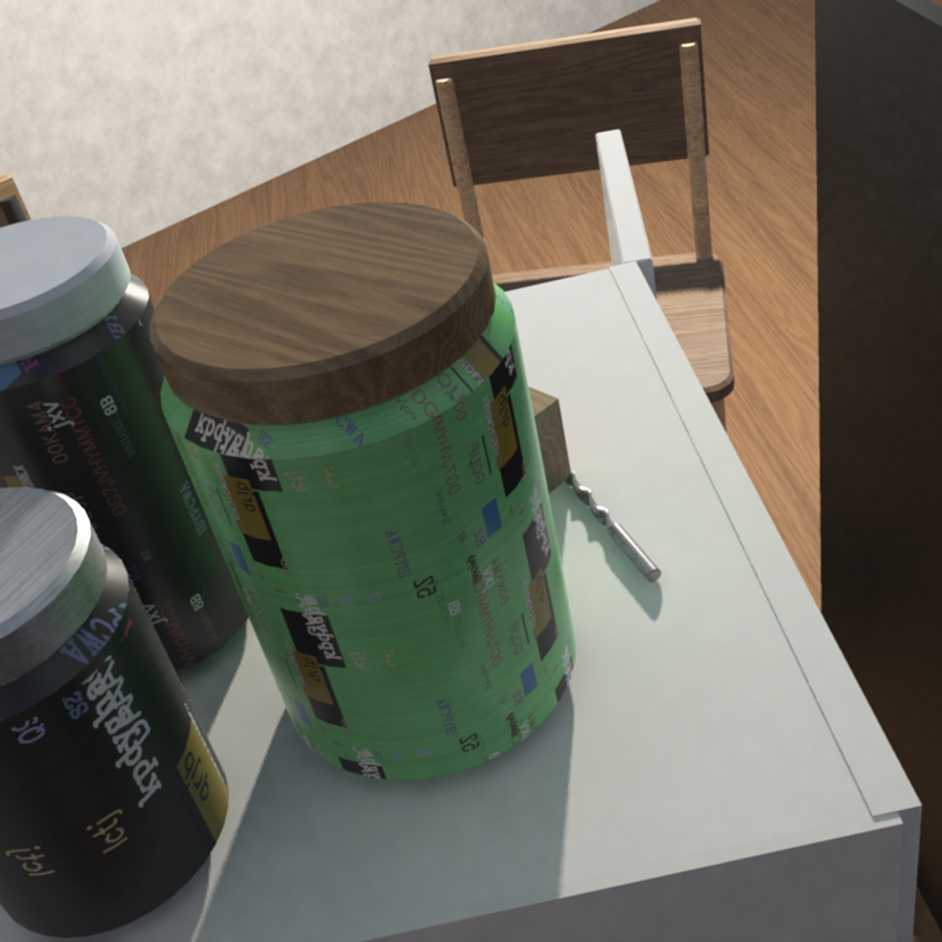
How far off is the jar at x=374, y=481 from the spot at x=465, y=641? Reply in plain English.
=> approx 0.06 m
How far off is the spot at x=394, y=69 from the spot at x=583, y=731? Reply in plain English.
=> approx 3.95 m
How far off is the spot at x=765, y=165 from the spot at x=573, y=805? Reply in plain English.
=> approx 3.21 m
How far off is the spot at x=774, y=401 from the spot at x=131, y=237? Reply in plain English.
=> approx 2.17 m
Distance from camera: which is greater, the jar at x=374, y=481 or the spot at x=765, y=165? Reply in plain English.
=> the spot at x=765, y=165
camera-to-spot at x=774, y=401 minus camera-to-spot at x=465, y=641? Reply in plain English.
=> 2.11 m behind.
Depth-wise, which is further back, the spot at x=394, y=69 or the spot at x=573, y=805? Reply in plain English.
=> Probably the spot at x=394, y=69.
